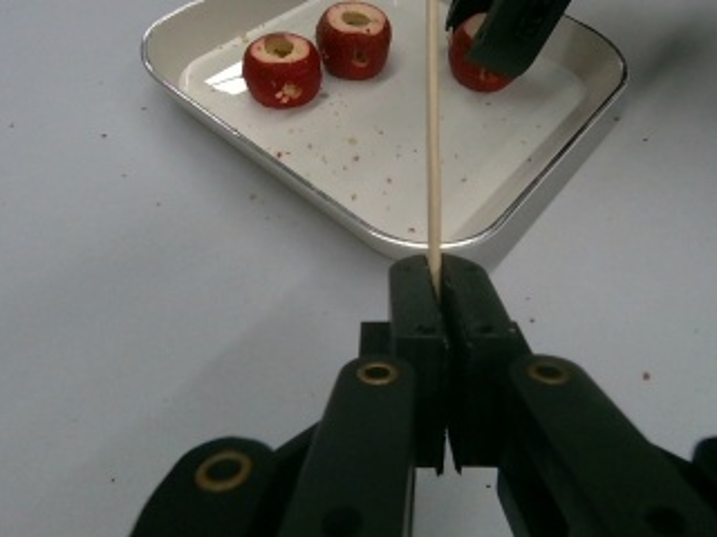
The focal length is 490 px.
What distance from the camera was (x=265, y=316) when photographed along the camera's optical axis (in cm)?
14.3

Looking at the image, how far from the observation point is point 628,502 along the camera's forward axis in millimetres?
46

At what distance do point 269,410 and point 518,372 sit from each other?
0.080 meters

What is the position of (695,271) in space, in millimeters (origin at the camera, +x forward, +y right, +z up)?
(161, 116, -1)

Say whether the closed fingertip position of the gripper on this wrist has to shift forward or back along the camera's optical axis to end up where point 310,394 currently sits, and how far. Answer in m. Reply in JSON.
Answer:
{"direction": "forward", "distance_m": 0.019}

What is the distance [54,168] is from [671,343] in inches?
8.24

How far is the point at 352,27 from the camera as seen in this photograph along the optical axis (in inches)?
7.20

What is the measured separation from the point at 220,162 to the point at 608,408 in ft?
0.494

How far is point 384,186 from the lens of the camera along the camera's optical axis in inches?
6.65

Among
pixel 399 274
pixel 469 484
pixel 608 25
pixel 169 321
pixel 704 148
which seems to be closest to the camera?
pixel 399 274

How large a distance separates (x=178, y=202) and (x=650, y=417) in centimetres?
15.9

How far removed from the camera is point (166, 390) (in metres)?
0.130

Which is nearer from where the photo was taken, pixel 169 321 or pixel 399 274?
pixel 399 274

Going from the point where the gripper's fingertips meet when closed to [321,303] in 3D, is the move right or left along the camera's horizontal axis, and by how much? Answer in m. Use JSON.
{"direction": "left", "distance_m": 0.026}

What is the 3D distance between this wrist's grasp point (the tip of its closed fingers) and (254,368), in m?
0.054

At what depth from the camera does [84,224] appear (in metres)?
0.157

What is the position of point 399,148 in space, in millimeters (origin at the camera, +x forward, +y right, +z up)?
(179, 16, 44)

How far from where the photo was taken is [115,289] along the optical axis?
145 mm

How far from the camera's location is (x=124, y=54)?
0.203 meters

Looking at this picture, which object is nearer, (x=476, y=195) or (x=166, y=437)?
(x=166, y=437)

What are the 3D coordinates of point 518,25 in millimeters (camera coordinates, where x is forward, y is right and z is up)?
(168, 57, 86)

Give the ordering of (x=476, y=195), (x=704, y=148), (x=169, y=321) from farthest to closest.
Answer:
(x=704, y=148), (x=476, y=195), (x=169, y=321)

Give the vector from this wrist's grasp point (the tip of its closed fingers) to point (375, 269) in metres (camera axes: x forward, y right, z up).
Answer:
(0.042, -0.010, 0.006)

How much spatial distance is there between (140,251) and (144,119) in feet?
0.198

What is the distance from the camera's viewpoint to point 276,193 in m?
0.168

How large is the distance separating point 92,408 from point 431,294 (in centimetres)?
9.5

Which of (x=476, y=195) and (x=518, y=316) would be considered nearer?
(x=518, y=316)
